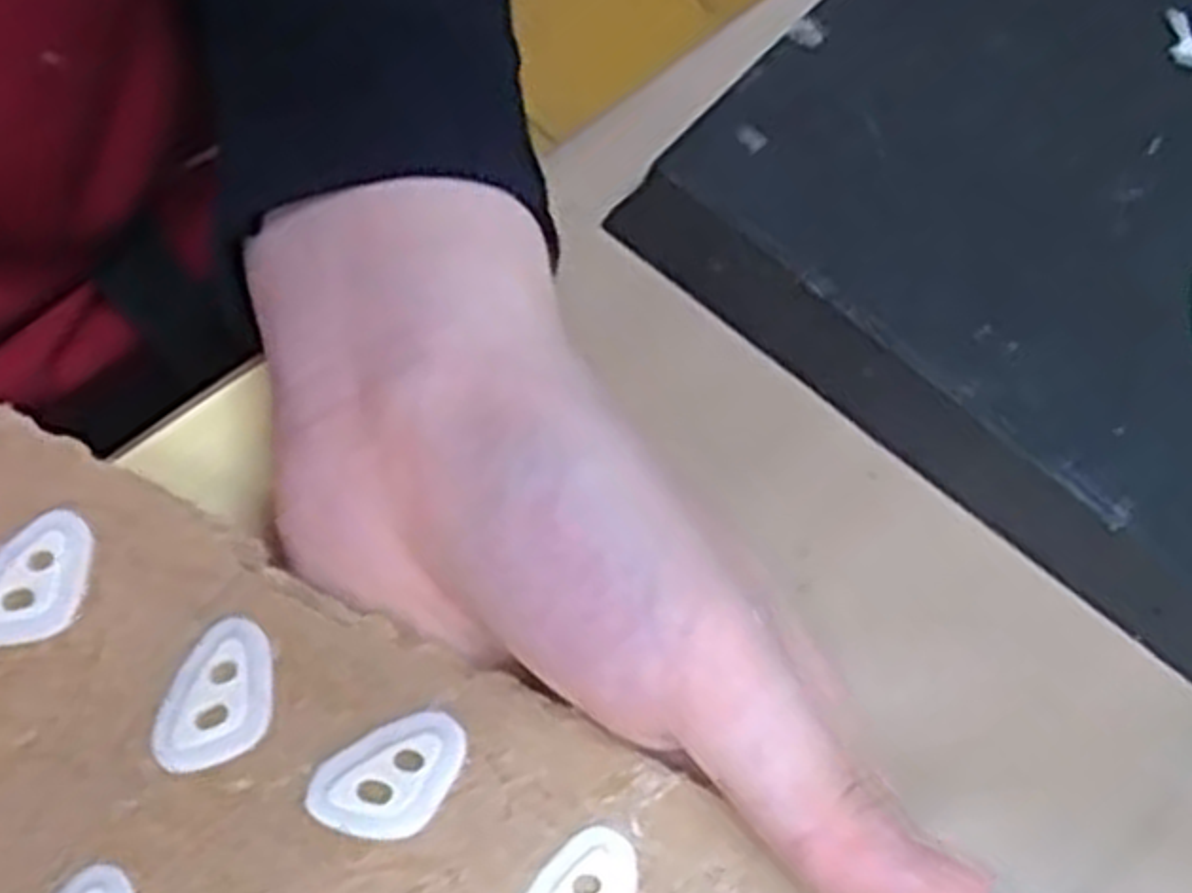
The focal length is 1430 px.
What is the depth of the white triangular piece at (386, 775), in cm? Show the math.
Endpoints: (315, 820), (461, 726)
Real span ~ 2.7 cm
Apparent span = sqrt((461 - 315)**2 + (820 - 726)**2) = 174 px
Depth = focal length * real span / apparent span = 1430 * 2.7 / 174 = 22.2 cm
